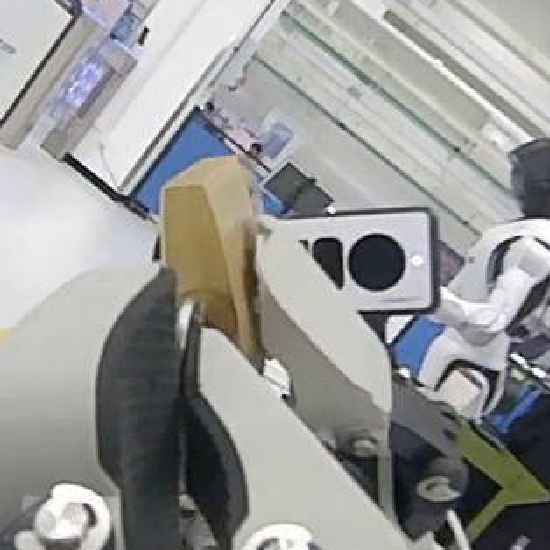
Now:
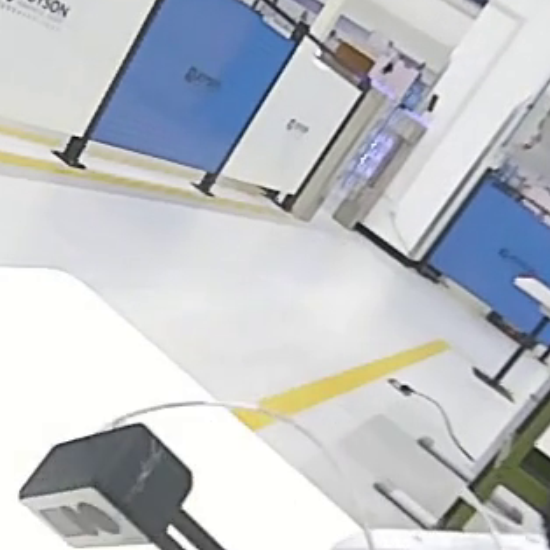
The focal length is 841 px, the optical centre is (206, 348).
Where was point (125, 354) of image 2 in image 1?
out of view
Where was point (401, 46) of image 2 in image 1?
out of view
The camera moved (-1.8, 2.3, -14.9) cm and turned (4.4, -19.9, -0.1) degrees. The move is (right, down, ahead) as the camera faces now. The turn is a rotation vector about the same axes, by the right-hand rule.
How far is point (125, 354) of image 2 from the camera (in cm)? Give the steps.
In image 1: out of view, so can't triangulate
Depth by eye ≈ 85.9 cm
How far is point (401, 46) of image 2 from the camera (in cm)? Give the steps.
In image 1: out of view, so can't triangulate
Depth by eye ≈ 715.7 cm
